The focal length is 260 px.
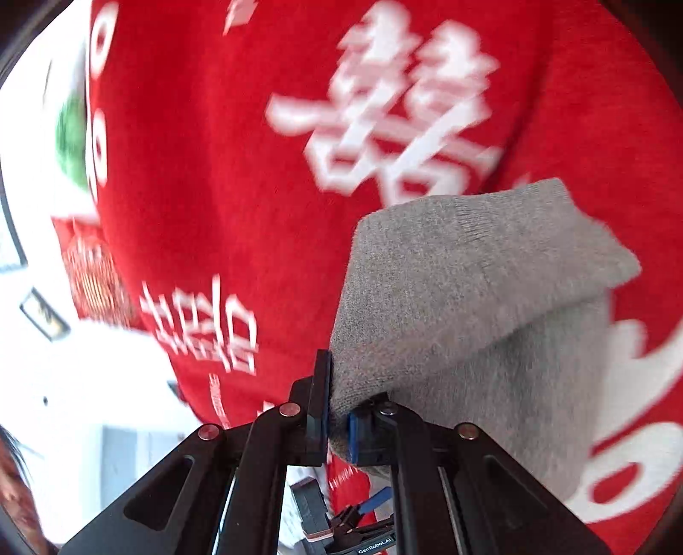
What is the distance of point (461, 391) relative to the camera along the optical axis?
134 mm

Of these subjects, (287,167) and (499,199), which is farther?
(287,167)

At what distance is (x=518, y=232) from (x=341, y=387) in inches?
4.98

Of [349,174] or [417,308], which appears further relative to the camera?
[349,174]

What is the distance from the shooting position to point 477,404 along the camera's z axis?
5.11 inches

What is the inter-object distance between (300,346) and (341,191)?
0.29 m

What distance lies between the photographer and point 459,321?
0.10 m

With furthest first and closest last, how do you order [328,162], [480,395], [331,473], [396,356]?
[331,473] > [328,162] > [480,395] > [396,356]

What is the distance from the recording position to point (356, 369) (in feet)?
0.32

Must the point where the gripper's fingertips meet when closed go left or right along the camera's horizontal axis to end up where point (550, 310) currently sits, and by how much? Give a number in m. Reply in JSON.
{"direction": "right", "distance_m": 0.112}

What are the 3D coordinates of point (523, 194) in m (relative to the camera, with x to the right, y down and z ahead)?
(0.114, -0.059, 0.125)

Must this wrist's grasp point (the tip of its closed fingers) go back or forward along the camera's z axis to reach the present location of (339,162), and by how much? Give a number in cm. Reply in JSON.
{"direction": "forward", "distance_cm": 10.3}

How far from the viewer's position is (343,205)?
0.26 m

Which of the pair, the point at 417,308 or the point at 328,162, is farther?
the point at 328,162

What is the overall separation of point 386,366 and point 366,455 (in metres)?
0.04

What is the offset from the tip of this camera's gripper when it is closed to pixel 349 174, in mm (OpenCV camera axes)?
(11, -149, 109)

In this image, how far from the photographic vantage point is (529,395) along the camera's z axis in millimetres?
112

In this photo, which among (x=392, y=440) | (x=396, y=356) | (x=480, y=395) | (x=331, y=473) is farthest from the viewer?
(x=331, y=473)

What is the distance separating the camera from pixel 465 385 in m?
0.13

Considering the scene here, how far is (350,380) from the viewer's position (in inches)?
3.64

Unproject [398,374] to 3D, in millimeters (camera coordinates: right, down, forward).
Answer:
(22, 31, 93)

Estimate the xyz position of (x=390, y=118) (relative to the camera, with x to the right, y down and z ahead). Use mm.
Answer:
(47, -153, 194)

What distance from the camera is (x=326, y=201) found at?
26.3 cm

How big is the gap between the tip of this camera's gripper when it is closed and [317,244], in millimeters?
195

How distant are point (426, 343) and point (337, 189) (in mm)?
198

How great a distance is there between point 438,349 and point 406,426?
1.61 inches

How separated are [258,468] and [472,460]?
0.05 meters
